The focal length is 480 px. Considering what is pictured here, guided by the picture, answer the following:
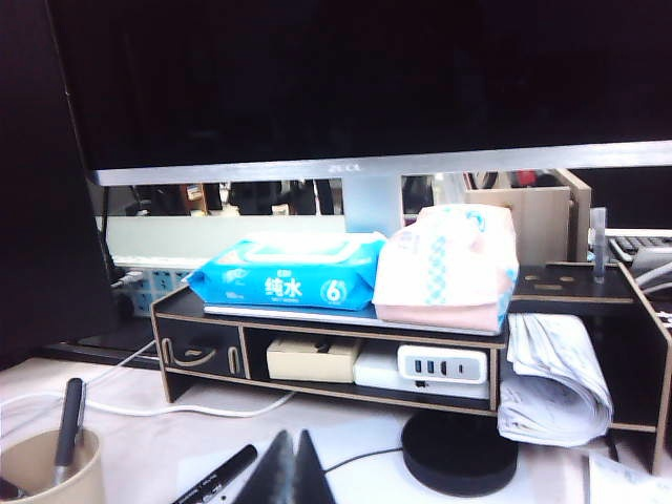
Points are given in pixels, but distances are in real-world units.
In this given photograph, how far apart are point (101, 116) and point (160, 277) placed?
0.282m

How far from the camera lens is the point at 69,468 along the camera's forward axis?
0.334 meters

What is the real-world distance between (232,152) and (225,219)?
24.6 centimetres

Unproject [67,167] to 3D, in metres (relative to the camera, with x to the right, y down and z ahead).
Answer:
(-0.312, -0.094, 0.546)

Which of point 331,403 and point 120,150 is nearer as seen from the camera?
point 331,403

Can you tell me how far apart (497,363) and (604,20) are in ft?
0.939

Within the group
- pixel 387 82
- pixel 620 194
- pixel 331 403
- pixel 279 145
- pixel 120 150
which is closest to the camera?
pixel 387 82

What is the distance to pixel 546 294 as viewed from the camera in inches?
19.00

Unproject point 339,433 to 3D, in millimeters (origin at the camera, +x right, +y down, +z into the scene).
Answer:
(-2, 178, 467)

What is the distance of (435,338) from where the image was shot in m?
0.413

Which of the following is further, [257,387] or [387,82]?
[257,387]

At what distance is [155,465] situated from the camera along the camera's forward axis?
0.438 metres

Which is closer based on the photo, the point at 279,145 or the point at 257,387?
the point at 279,145

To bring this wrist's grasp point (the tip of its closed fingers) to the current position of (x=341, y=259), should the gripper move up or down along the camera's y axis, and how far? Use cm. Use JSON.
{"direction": "up", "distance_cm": 2.8}

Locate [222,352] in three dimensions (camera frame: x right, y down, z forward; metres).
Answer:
(-0.124, 0.105, 0.492)

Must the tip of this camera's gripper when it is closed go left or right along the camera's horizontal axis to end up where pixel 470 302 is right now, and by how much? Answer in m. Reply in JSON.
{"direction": "right", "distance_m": 0.113}

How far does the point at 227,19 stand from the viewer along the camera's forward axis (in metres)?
0.463

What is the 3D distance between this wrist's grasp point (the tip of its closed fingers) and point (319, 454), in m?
0.375

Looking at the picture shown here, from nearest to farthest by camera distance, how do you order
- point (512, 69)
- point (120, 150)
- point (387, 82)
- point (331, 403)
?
point (512, 69) < point (387, 82) < point (331, 403) < point (120, 150)

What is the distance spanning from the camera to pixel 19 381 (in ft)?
1.996

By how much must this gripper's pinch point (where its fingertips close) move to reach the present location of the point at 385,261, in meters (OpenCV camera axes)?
(0.048, -0.027, 0.327)

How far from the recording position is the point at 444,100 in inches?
16.64

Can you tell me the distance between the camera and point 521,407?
0.379m

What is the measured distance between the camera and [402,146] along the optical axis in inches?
17.55

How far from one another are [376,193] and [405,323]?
0.618 feet

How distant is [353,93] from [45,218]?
385 millimetres

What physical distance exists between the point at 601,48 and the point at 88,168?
54.4 centimetres
